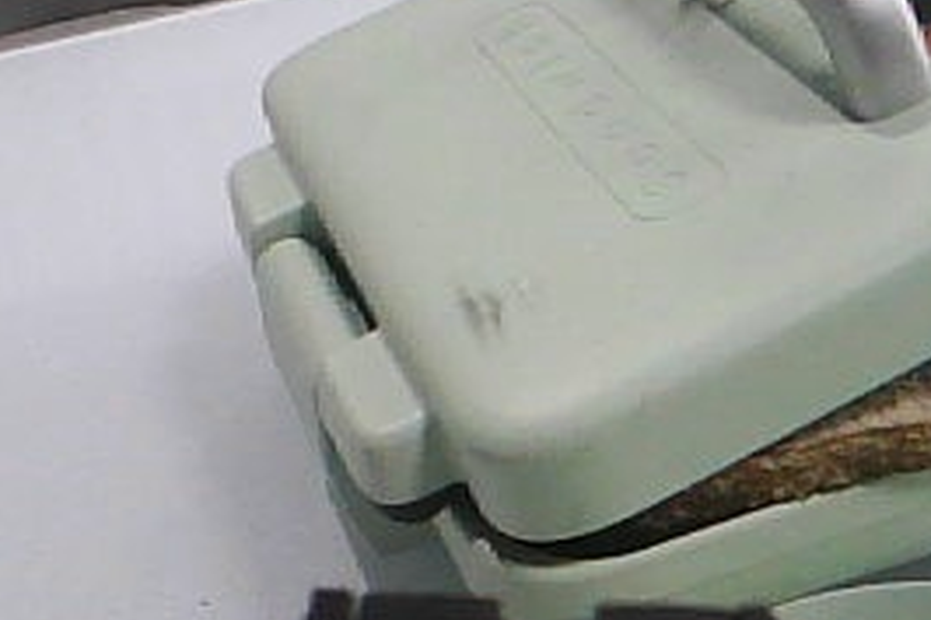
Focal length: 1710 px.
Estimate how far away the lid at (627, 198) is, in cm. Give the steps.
True span ≈ 17.8 cm
Edge pixels: (309, 370), (919, 41)
Apparent span = √((919 - 309)² + (370 - 41)²) = 693 px
Depth = focal length × true span / apparent span = 1710 × 17.8 / 693 = 43.9 cm
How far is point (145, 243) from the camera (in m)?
0.689
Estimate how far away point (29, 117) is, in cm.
80.9
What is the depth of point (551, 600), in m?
0.409
